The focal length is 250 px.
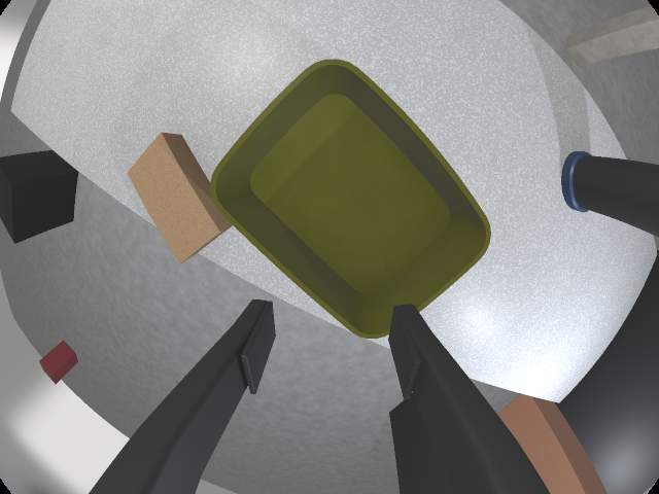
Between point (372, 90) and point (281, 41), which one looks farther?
point (281, 41)

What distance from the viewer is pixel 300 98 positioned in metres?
0.186

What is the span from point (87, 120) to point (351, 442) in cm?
215.3

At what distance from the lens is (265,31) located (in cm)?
20.7

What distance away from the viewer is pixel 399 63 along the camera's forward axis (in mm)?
215

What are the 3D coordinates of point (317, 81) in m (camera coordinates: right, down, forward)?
(-0.010, -0.139, 0.179)

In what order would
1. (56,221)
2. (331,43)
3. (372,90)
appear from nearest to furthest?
(372,90)
(331,43)
(56,221)

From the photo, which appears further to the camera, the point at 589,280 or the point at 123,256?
the point at 123,256

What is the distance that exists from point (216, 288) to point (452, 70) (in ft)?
3.876

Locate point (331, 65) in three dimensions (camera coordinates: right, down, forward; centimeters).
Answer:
(0.1, -13.5, 15.2)

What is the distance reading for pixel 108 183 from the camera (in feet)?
0.890

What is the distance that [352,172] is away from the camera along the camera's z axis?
255 mm

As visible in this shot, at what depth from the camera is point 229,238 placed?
28.8 cm

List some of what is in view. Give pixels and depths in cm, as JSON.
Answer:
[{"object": "bin", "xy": [350, 199], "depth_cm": 26.4}, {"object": "box", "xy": [177, 196], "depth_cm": 23.0}]

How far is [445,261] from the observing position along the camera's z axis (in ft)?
0.740

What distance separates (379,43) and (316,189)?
0.607 ft

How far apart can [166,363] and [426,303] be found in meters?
1.797

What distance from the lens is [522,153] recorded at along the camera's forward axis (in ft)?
0.767
